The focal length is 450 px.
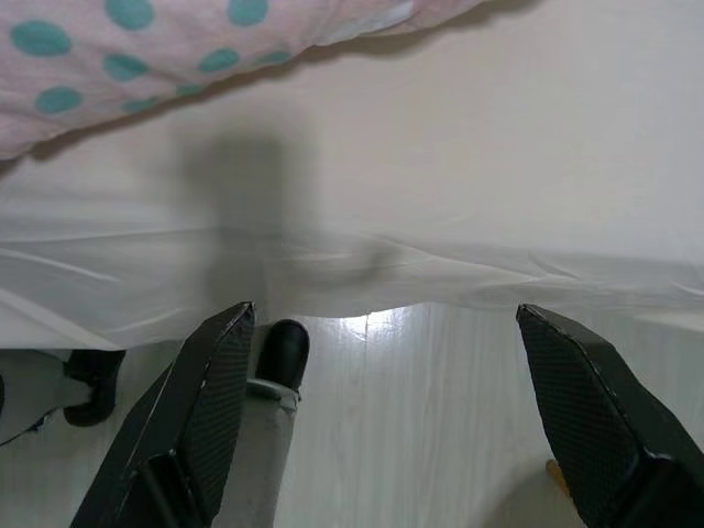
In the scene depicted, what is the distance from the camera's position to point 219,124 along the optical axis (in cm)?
21.7

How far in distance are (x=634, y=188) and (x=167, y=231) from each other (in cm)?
26.2

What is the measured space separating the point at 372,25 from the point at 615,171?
0.167 metres

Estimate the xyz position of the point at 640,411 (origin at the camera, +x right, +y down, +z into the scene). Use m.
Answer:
(0.047, 0.025, 0.071)

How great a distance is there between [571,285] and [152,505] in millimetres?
281

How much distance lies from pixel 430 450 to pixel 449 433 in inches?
1.58

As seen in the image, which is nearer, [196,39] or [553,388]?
[553,388]

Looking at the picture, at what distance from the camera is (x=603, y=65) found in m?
0.257

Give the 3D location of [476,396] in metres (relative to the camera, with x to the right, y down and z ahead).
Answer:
(0.206, 0.224, 0.726)

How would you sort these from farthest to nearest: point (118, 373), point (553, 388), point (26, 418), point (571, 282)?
point (118, 373) > point (26, 418) > point (571, 282) > point (553, 388)

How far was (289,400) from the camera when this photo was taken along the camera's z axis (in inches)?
15.63

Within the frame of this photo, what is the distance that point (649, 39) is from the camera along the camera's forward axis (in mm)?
266

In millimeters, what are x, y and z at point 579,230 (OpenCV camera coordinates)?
(131, -16, 255)

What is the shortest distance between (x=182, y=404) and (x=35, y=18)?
0.131 m

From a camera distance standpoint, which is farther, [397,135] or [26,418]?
[26,418]

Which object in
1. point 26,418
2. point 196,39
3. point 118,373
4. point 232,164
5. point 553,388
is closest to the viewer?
point 553,388

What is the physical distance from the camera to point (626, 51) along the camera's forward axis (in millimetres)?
261

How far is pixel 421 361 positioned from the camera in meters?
0.716

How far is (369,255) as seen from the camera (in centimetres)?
24.7

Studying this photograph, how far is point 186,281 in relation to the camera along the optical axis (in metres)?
0.266

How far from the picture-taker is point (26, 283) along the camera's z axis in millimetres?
290

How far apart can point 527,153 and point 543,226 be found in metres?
0.042

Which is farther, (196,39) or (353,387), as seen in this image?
(353,387)
